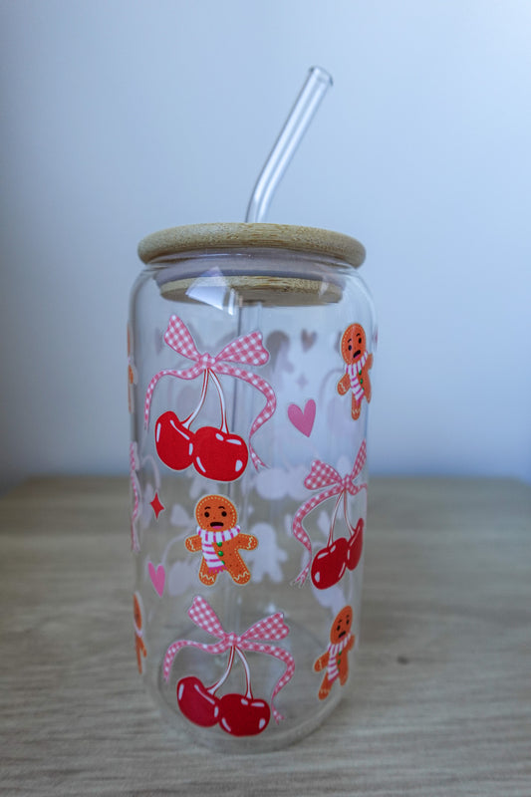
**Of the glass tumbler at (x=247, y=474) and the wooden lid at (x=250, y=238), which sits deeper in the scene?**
the glass tumbler

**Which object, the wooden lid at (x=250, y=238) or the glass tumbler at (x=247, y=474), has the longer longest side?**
the glass tumbler

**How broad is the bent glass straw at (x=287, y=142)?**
0.7 cm

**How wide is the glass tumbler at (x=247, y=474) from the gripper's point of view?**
7.3 cm

